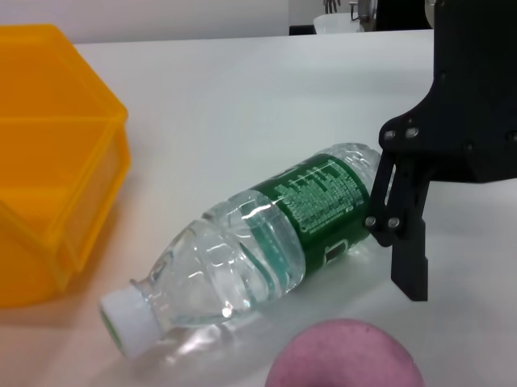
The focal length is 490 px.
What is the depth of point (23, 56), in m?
0.312
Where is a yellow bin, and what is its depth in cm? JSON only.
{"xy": [65, 155], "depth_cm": 34.8}
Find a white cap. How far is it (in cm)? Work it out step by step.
Position in the image: (126, 312)
Opposite edges: (115, 291), (145, 351)
Apparent size = sqrt((145 - 115)^2 + (351 - 291)^2) = 67 px
Real size ≈ 3.1 cm
Distance = focal length * real size / apparent size = 490 * 3.1 / 67 = 22.7 cm
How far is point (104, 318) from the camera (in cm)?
22.9
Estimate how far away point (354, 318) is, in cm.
26.7
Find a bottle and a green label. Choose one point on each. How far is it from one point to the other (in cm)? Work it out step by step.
Bottle: at (252, 247), depth ≈ 24.2 cm
Green label: at (320, 193), depth ≈ 26.1 cm
Difference across the image ≈ 4.5 cm
Depth difference = 26.1 - 24.2 = 1.9 cm
Distance = sqrt(difference across the image^2 + depth difference^2) = sqrt(4.5^2 + 1.9^2) = 4.9 cm
